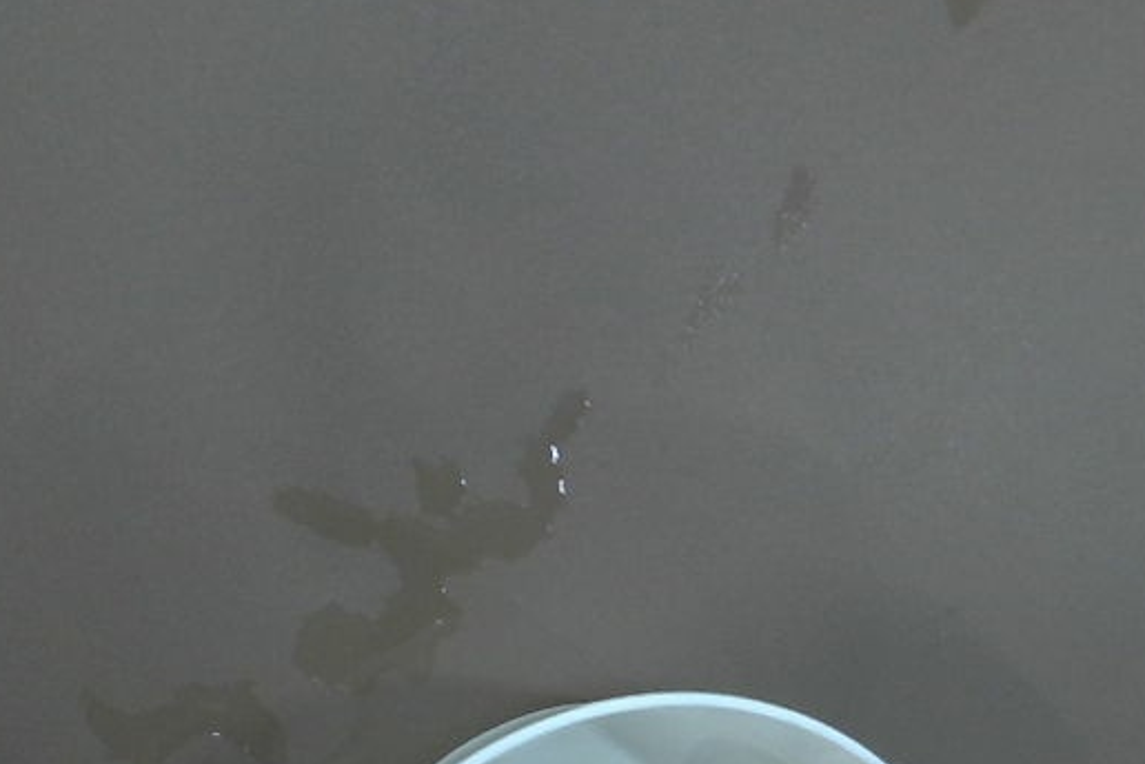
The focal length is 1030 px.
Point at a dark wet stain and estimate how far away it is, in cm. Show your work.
Position in the image: (143, 738)
Edges: (100, 739), (282, 727)
Apparent size = √((282 - 100)² + (739 - 727)²) = 182 px
Actual size ≈ 3.0 cm
Distance from the camera = focal length × actual size / apparent size = 1030 × 3.0 / 182 = 17.0 cm
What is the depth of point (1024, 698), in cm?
22.4
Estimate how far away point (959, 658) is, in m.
0.219
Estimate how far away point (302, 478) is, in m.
0.183
